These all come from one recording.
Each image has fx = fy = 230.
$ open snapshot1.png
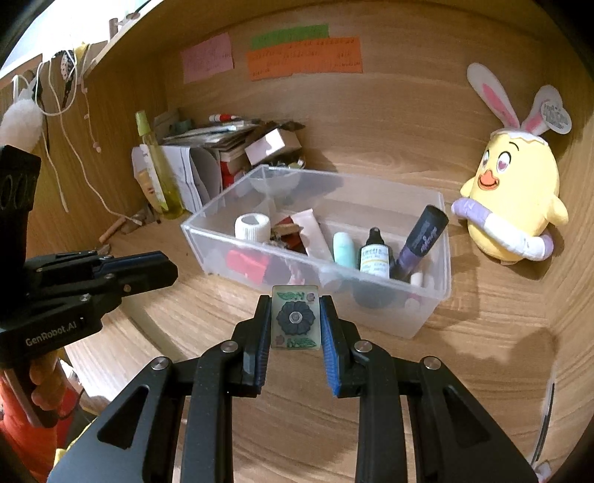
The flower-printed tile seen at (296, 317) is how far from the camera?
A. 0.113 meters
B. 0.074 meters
A
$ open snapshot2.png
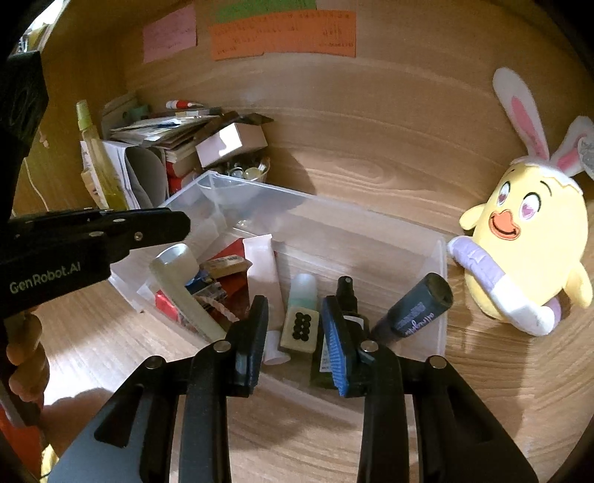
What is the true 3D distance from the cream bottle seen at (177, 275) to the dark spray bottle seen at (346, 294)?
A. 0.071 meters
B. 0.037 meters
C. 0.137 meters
C
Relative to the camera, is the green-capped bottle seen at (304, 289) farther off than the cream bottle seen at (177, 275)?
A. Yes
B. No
A
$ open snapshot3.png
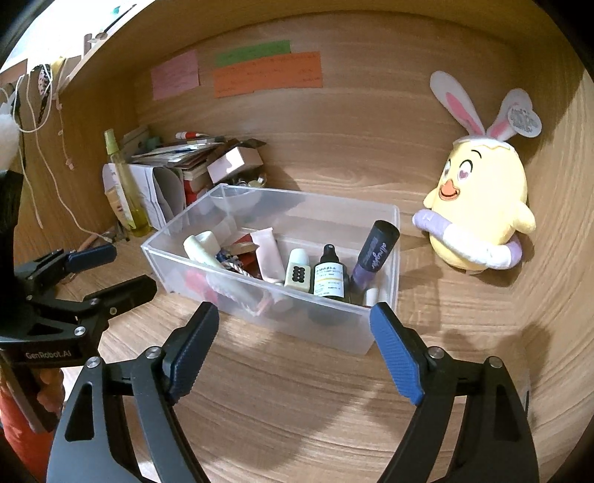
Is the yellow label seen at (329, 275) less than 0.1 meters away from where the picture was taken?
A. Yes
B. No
B
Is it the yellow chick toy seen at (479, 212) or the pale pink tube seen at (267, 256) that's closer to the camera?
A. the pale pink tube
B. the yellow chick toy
B
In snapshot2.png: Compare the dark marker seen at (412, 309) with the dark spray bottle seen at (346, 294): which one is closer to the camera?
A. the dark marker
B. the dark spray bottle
A
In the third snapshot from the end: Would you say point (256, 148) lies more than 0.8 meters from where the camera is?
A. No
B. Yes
A
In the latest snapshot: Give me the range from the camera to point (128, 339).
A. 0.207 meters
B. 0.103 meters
A
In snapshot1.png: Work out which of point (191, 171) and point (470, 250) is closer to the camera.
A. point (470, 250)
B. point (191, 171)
A
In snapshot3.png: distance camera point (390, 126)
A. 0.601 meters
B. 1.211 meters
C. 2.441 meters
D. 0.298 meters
D
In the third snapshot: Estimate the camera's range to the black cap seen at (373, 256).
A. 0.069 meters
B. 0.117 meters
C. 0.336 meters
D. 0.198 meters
D
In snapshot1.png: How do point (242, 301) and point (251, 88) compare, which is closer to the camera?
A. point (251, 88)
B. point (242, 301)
B
